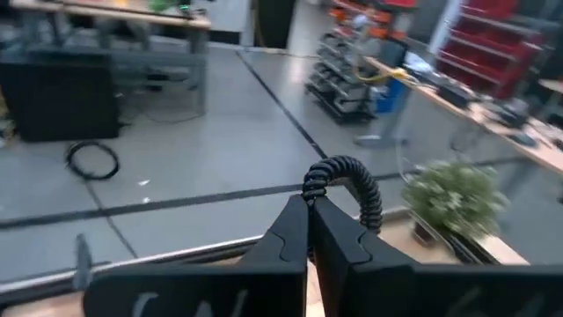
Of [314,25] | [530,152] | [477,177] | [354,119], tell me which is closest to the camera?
[477,177]

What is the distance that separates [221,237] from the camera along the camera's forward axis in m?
1.628

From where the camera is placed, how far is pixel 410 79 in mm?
2298

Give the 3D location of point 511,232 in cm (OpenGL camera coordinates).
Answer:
(177.5, -55.9, -219.6)

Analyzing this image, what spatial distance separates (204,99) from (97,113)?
97.5cm

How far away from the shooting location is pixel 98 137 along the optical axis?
7.025 ft

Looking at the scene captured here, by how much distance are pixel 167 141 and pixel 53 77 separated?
2.694ft

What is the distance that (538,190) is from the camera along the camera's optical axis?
2808 millimetres

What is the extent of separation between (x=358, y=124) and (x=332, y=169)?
331.3 cm

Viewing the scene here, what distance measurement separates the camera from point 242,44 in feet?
15.442

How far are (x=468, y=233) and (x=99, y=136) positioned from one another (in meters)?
2.382

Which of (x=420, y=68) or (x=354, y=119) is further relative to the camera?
(x=354, y=119)

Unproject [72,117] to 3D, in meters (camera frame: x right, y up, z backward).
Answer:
(-1.476, 0.304, -1.970)

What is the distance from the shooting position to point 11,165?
176.7 cm

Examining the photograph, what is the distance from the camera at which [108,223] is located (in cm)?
155.9

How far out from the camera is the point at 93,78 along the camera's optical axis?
1908 mm

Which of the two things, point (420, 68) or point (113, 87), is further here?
point (420, 68)

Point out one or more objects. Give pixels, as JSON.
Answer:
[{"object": "black spring keychain", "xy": [349, 176]}]
